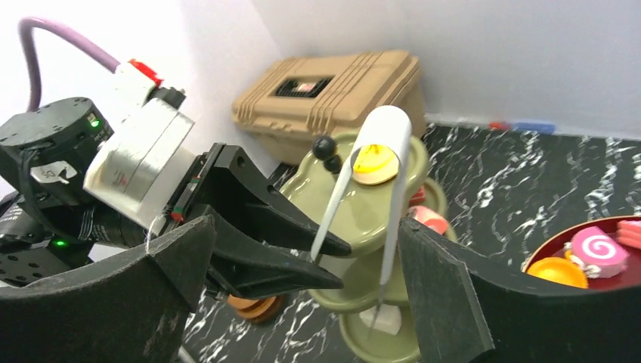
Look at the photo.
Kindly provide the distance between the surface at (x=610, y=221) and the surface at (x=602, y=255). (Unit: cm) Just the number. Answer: 6.7
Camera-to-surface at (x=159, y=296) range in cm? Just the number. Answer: 10.1
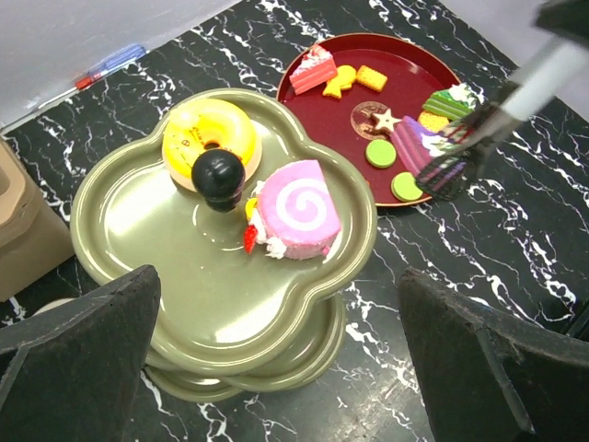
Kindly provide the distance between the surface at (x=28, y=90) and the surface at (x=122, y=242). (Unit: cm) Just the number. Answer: 44.7
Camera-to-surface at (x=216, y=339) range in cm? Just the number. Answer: 24.8
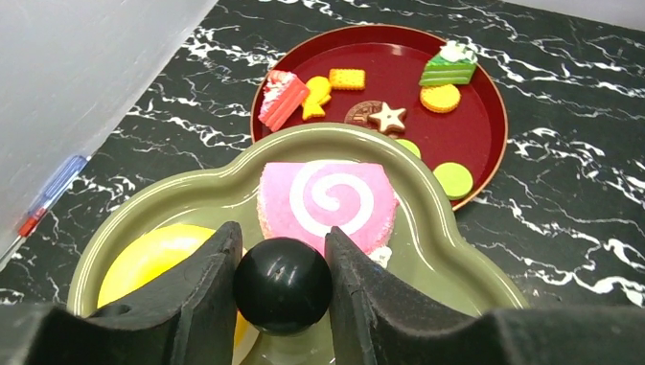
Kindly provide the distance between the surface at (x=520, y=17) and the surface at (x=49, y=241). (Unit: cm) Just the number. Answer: 69.5
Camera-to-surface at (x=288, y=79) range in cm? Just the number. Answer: 50.5
